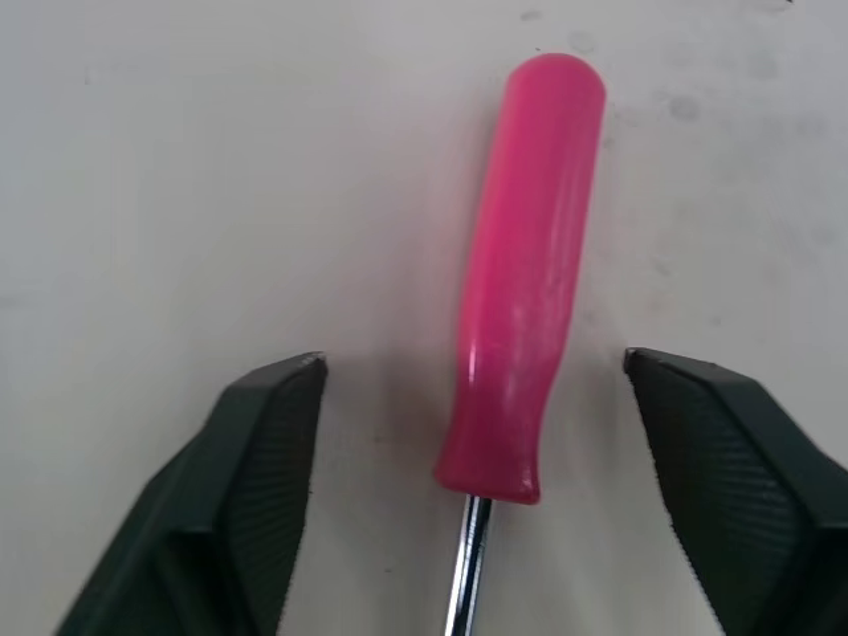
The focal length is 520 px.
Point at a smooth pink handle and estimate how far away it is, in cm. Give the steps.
Pixel: (528, 241)
Endpoints: (484, 495), (561, 54)
Apparent size = √((561 − 484)² + (495 − 54)²) = 448 px
Actual size ≈ 8.5 cm
Depth = focal length × actual size ÷ apparent size = 520 × 8.5 ÷ 448 = 9.9 cm
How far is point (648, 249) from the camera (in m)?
0.111
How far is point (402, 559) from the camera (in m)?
0.093
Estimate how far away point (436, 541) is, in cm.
9.4
